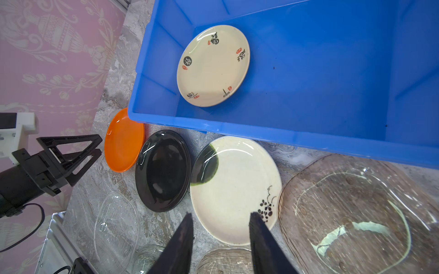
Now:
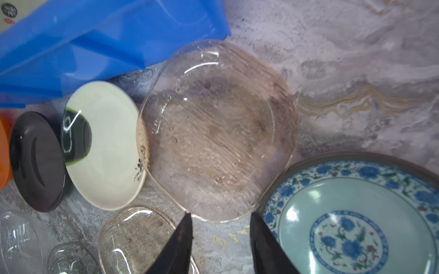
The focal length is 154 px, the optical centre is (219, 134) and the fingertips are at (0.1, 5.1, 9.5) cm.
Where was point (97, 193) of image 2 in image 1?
[208, 218]
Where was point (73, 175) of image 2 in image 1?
[192, 194]
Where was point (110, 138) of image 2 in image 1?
[234, 178]
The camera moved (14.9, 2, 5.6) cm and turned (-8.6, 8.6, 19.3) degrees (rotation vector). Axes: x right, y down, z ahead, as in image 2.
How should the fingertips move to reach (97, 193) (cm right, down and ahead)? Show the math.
In image 1: (208, 218)
Lens distortion: small
Corrected for the turn = (208, 218) rotated by (8.6, -8.6, -19.3) degrees = (210, 194)
Disparity in x = 210 - 97 = 113 px
Pixels from centre = 210 - 219 = -9 px
Depth = (focal length · move right - pixels from centre · move ahead) / disparity = (154 · 14.9 - (-9) · 5.6) / 113 = (2294.6 - (-50.4)) / 113 = 2345 / 113 = 20.8 cm
Right of the camera ≈ -16.5 cm
Down from the camera ≈ 7.4 cm
From the fingertips = (right, down, depth) - fingertips = (-16.5, 7.4, 20.8) - (0.1, 5.1, 9.5) = (-16.6, 2.3, 11.3) cm
Is that point where the fingertips would close? no
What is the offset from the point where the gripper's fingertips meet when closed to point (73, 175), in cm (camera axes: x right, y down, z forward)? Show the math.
In image 1: (192, 194)
Lens distortion: small
Corrected for the turn = (192, 194) rotated by (8.6, -8.6, -19.3) degrees = (187, 179)
Disparity in x = 187 - 73 = 114 px
Pixels from centre = 187 - 219 = -32 px
Depth = (focal length · move right - pixels from centre · move ahead) / disparity = (154 · 14.9 - (-32) · 5.6) / 114 = (2294.6 - (-179.2)) / 114 = 2473.8 / 114 = 21.7 cm
Right of the camera ≈ -20.7 cm
Down from the camera ≈ 5.5 cm
From the fingertips = (right, down, depth) - fingertips = (-20.7, 5.5, 21.7) - (0.1, 5.1, 9.5) = (-20.8, 0.4, 12.2) cm
Is that point where the fingertips would close? no
